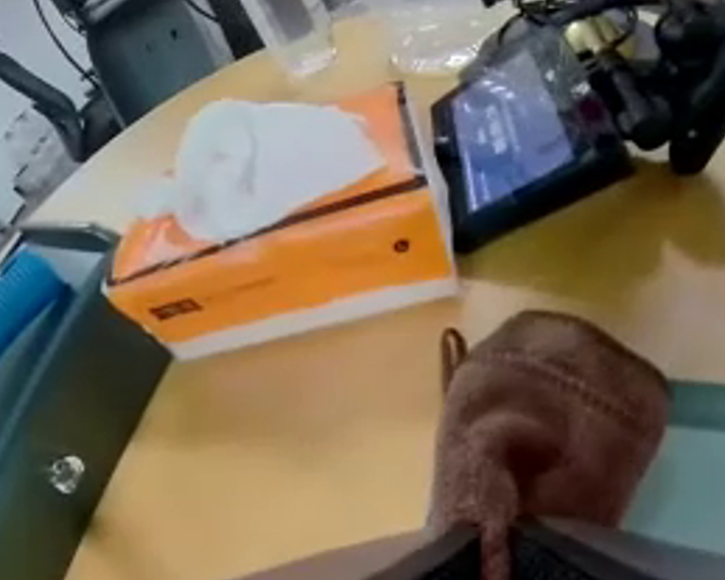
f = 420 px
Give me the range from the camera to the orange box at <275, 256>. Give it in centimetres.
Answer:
16.3 cm
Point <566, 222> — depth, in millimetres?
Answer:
201 mm
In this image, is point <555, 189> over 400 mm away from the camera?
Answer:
nope
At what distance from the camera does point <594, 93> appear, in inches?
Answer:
6.6 in
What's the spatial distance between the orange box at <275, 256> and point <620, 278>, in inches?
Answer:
5.9 in
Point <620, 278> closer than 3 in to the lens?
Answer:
nope
